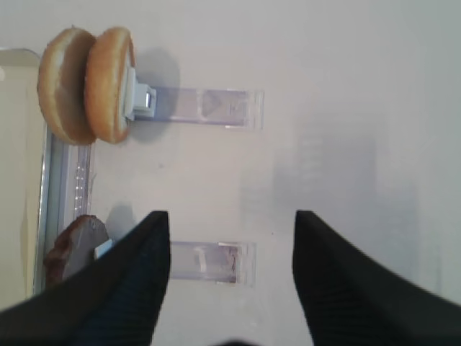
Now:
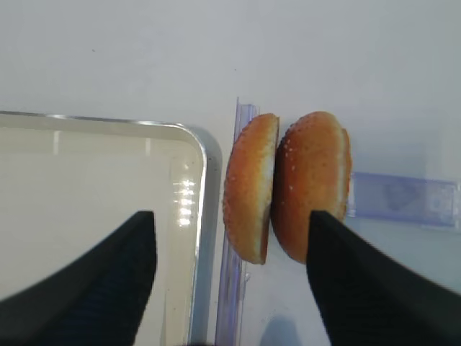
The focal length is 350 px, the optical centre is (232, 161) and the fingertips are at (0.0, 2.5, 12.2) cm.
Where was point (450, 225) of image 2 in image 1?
[243, 125]
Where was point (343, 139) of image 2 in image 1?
[122, 42]
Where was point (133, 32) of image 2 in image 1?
out of view
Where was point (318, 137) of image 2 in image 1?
[104, 40]
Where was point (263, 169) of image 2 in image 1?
[54, 61]
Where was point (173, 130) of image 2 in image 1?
[21, 54]
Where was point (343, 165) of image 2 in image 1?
[119, 58]
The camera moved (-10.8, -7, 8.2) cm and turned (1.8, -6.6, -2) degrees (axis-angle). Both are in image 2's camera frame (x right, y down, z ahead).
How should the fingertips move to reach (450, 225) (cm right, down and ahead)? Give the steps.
Same point in image 1: (243, 125)
Lens distortion: small
Corrected for the turn = (243, 125) rotated by (-1.8, 6.6, 2) degrees = (285, 137)
Shift in x = 285 - 450 = -165 px
Pixels from centre = 285 - 232 = 53 px
Depth = (focal length * move right - pixels from centre * move ahead) / shift = (350 * (-10.8) - 53 * 8.2) / (-165) = (-3780 - 434.6) / (-165) = -4214.6 / (-165) = 25.5 cm
Right of the camera ~ 15.6 cm
Down from the camera ~ 4.6 cm
Offset = (right, down, depth) - fingertips = (15.6, 4.6, 25.5) - (0.0, 2.5, 12.2) = (15.6, 2.1, 13.3) cm
Between the fingers? no
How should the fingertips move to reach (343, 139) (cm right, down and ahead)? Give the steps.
Same point in image 1: (122, 42)
Lens distortion: small
Corrected for the turn = (122, 42) rotated by (-1.8, 6.6, 2) degrees = (170, 54)
Shift in x = 170 - 343 = -173 px
Pixels from centre = 170 - 232 = -62 px
Depth = (focal length * move right - pixels from centre * move ahead) / shift = (350 * (-10.8) - (-62) * 8.2) / (-173) = (-3780 - (-508.4)) / (-173) = -3271.6 / (-173) = 18.9 cm
Right of the camera = (x - centre x) * depth / focal length = (343 - 232) * 18.9 / 350 = 6.0 cm
Down from the camera = (y - centre y) * depth / focal length = (139 - 161) * 18.9 / 350 = -1.2 cm
Offset = (right, down, depth) - fingertips = (6.0, -1.2, 18.9) - (0.0, 2.5, 12.2) = (6.0, -3.7, 6.7) cm
Between the fingers? no
